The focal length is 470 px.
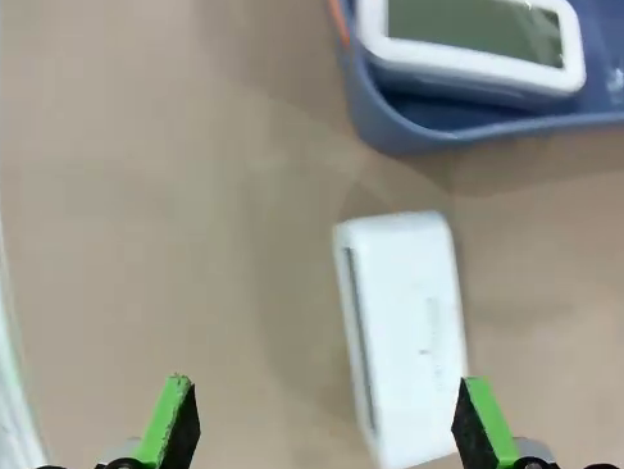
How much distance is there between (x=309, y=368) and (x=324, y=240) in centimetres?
8.0

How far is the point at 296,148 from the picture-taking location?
0.283 metres

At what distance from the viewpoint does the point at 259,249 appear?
280 mm

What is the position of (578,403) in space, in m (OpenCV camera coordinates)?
(0.196, 0.120, 0.286)

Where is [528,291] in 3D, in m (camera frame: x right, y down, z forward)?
(0.144, 0.036, 0.286)

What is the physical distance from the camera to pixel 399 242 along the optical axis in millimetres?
213

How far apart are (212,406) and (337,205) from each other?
149 millimetres

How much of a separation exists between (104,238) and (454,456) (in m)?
0.273

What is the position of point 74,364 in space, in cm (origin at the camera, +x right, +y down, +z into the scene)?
(-15.7, 8.3, 27.2)

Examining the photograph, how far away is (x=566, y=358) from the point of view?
11.26 inches

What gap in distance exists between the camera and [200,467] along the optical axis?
273 millimetres

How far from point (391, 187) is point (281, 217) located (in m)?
0.070

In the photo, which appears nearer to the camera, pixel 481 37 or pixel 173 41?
pixel 481 37

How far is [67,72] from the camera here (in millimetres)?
280

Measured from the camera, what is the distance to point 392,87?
0.843 feet

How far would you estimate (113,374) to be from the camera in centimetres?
27.2

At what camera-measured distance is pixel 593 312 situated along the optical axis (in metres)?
0.288

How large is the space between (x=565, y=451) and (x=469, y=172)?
219 millimetres

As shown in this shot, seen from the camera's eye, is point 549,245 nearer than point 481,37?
No

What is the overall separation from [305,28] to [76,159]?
17.2cm

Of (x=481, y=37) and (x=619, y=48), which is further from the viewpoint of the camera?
(x=619, y=48)
